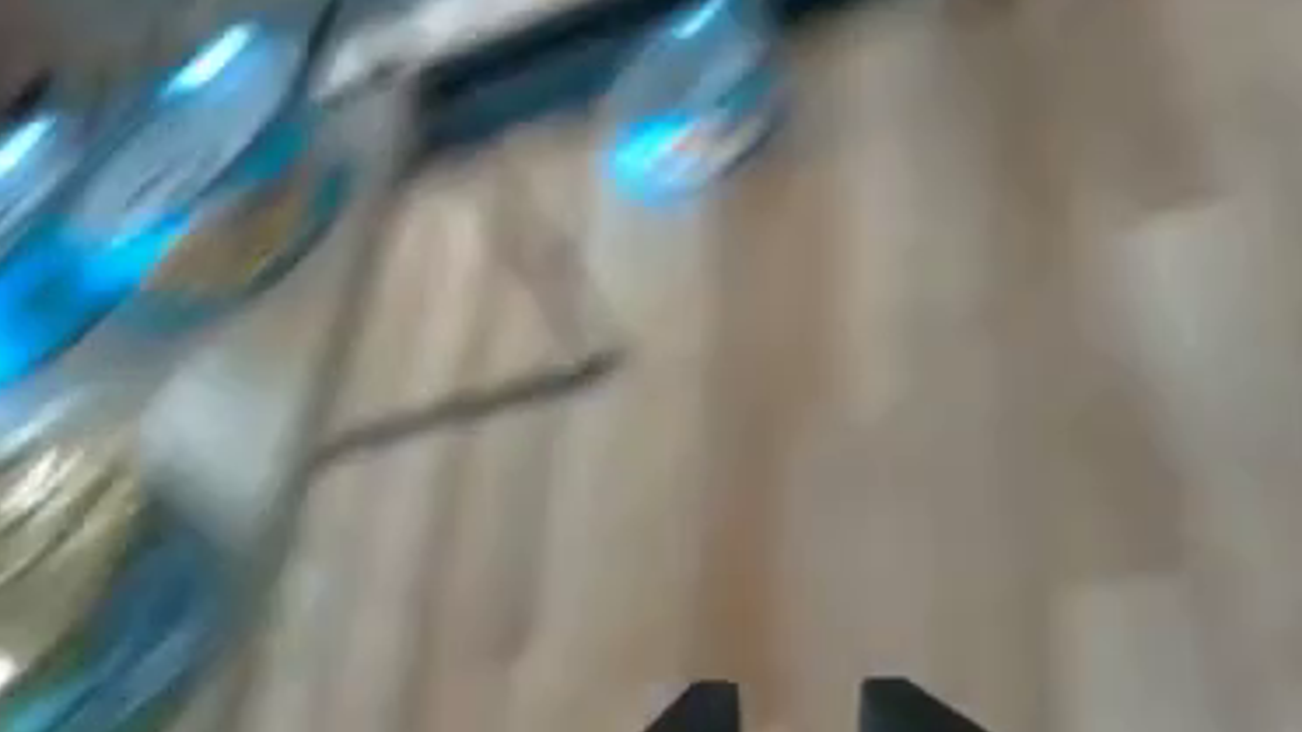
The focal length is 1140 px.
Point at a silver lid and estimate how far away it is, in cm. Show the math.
Position in the image: (222, 96)
Edges: (83, 237), (283, 36)
Size in the image = √((283 − 83)² + (237 − 36)²) = 284 px
Actual size ≈ 8.0 cm
Depth = focal length × actual size ÷ size in the image = 1140 × 8.0 ÷ 284 = 32.1 cm
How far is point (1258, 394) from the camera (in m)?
0.340
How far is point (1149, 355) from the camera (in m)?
0.364
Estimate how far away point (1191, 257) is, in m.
0.379
